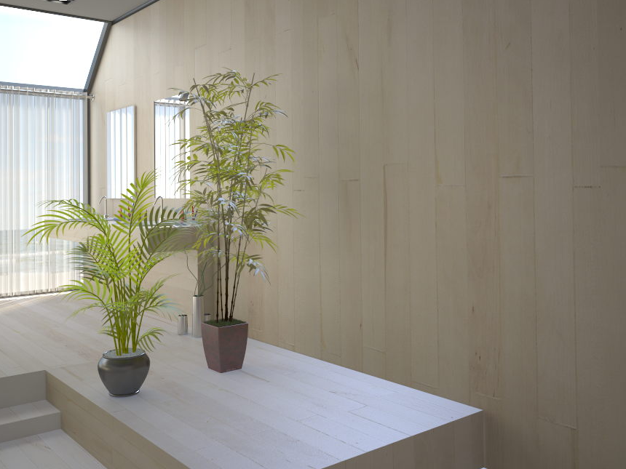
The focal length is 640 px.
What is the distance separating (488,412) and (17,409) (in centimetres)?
254

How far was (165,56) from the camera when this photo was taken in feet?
17.9

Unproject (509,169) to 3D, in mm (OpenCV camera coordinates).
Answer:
(882, -295, 2885)

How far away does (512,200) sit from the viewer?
9.45 feet

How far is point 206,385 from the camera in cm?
351

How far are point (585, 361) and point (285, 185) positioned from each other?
2.16 meters

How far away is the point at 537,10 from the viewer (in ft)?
8.92

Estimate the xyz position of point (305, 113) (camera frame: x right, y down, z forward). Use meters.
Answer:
(-0.05, -0.76, 4.00)

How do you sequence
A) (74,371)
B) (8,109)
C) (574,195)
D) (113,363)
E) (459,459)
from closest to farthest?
(574,195)
(459,459)
(113,363)
(74,371)
(8,109)

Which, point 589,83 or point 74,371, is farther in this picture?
point 74,371

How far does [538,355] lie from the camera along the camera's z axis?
2.84 m

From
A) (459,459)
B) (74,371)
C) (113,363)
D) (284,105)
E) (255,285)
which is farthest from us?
(255,285)

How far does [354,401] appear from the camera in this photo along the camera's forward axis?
3.22 meters

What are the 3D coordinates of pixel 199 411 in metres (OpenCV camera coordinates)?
(-0.53, 0.83, 3.10)

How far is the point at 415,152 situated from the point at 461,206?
0.40 m

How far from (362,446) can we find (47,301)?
450 cm

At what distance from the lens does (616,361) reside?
8.44 ft

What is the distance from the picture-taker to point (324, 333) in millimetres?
3963

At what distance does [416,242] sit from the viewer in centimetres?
334

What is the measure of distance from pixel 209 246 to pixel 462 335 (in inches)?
93.1

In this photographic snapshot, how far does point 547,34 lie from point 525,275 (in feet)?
3.44

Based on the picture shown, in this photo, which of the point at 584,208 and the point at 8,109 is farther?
the point at 8,109
